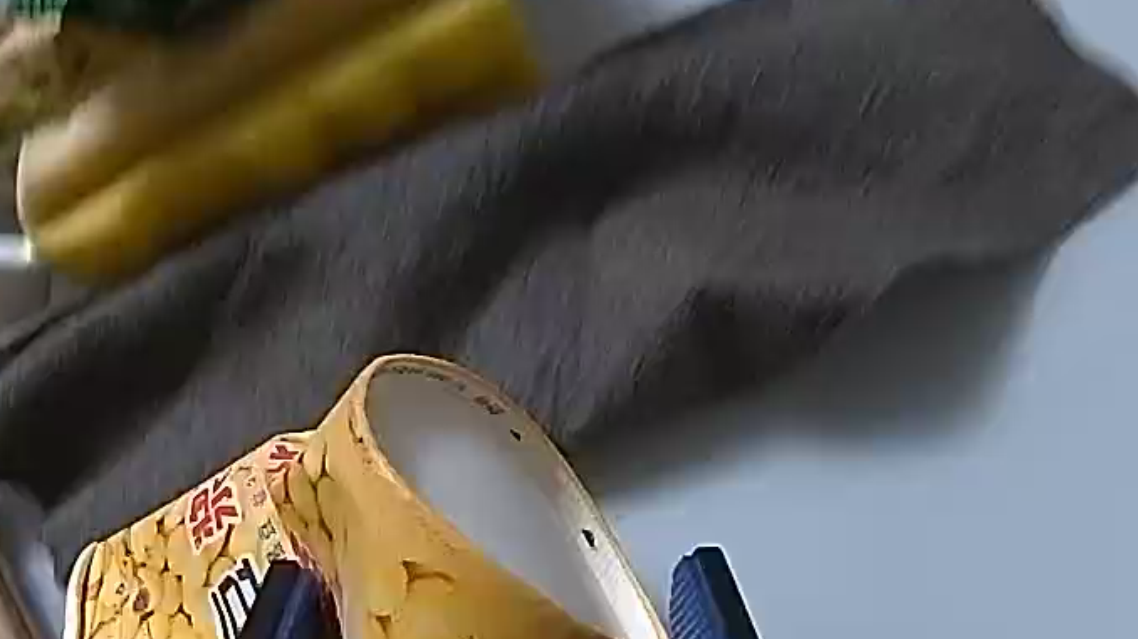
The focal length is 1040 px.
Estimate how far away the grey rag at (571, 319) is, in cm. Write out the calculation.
Real size ~ 6.0 cm
Endpoints: (480, 119), (623, 434)
Apparent size = sqrt((623 - 480)**2 + (434 - 119)**2) = 346 px
Distance = focal length * real size / apparent size = 1040 * 6.0 / 346 = 18.0 cm
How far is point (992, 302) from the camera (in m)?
0.164
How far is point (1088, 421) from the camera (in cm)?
14.7
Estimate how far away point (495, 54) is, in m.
0.187
